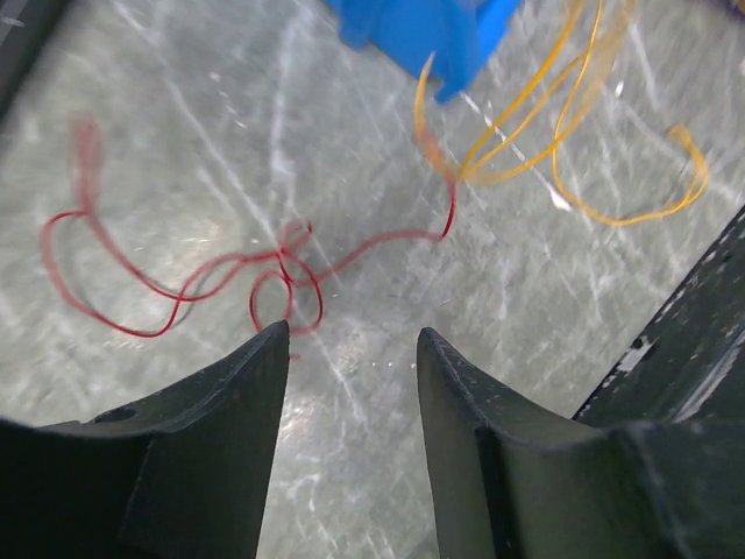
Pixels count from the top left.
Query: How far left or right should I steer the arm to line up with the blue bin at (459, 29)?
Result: 43 mm right to line up with the blue bin at (459, 29).
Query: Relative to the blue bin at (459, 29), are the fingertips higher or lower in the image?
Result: The fingertips are lower in the image.
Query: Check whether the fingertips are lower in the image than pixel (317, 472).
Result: No.
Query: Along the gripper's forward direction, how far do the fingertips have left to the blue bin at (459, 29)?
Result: Roughly 130 mm ahead of the tips.
